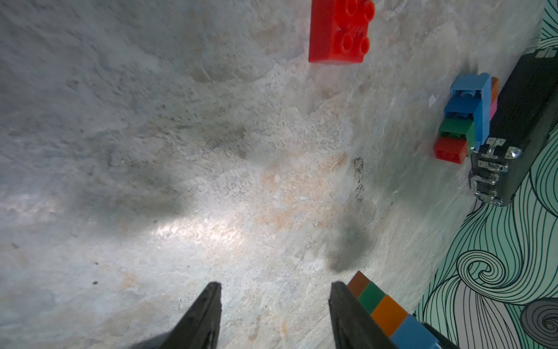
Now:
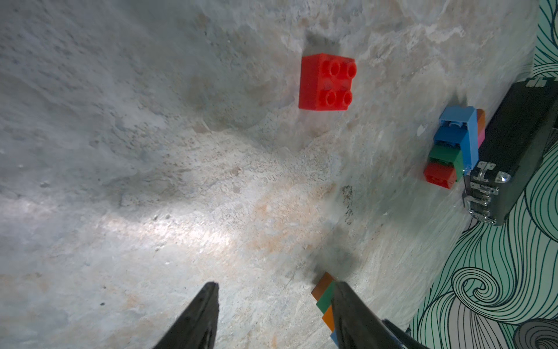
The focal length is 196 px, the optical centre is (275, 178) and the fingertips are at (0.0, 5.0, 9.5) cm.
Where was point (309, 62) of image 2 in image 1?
[322, 2]
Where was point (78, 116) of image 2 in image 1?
[50, 46]
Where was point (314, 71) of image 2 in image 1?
[327, 11]
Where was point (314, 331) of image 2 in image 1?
[324, 316]
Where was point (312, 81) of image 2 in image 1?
[325, 25]
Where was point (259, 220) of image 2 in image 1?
[267, 191]
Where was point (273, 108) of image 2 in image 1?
[281, 58]
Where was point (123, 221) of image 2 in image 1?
[114, 185]
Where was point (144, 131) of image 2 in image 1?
[133, 74]
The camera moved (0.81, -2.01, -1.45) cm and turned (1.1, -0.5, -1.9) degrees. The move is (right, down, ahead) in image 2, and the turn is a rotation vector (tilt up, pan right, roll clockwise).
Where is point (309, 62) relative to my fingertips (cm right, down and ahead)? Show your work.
Match in image 1: (322, 2)
Lens distortion: small
With the camera's turn undone = (322, 2) rotated by (-1.1, 0.5, 1.9) degrees = (329, 10)
Disparity in y = 10 − 62 = -52 px
Pixels from centre = 10 − 178 = -168 px
Depth = (focal length × move down − pixels from centre × move ahead) / disparity = (196 × (-2.01) − (-168) × (-1.45)) / (-52) = (-393.96 − 243.6) / (-52) = -637.56 / (-52) = 12.3 cm
Right of the camera ≈ 2.2 cm
Down from the camera ≈ -6.8 cm
Offset = (right, down, depth) − fingertips = (2.2, -6.8, 12.3) − (0.0, 5.0, 9.5) = (2.2, -11.8, 2.8) cm
Would closing now pinch that exact spot? no
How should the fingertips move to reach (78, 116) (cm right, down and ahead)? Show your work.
Match in image 1: (50, 46)
Lens distortion: small
With the camera's turn undone = (50, 46) rotated by (-1.1, 0.5, 1.9) degrees = (61, 45)
Disparity in y = 45 − 116 = -71 px
Pixels from centre = 45 − 178 = -133 px
Depth = (focal length × move down − pixels from centre × move ahead) / disparity = (196 × (-2.01) − (-133) × (-1.45)) / (-71) = (-393.96 − 192.85) / (-71) = -586.81 / (-71) = 8.3 cm
Right of the camera = (x − centre x) × depth / focal length = (78 − 275) × 8.3 / 196 = -8.3 cm
Down from the camera = (y − centre y) × depth / focal length = (116 − 178) × 8.3 / 196 = -2.6 cm
Offset = (right, down, depth) − fingertips = (-8.3, -2.6, 8.3) − (0.0, 5.0, 9.5) = (-8.3, -7.6, -1.2) cm
Would closing now pinch that exact spot? no
